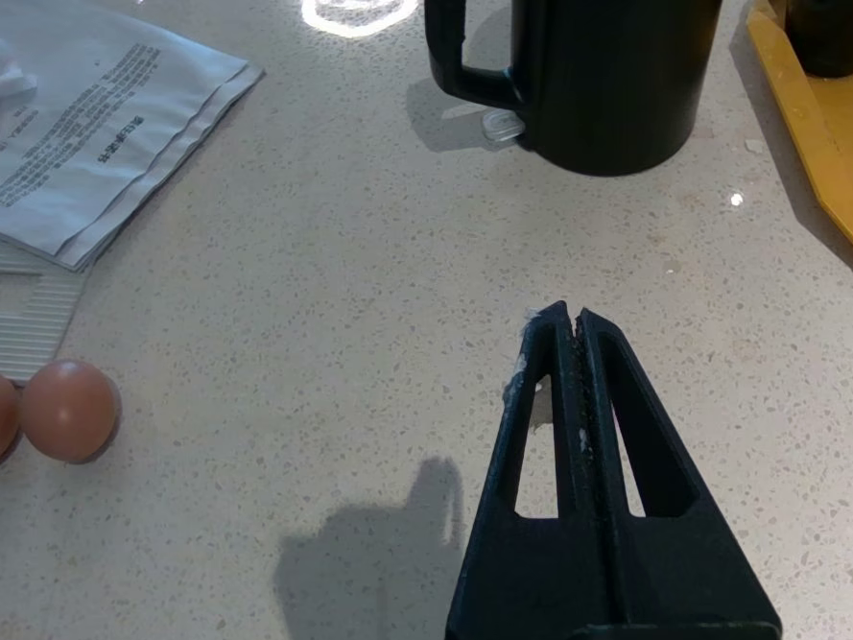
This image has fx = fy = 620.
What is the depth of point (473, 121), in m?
0.465
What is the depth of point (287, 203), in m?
0.438
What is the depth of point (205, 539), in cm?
34.5
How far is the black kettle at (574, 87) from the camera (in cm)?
39.7
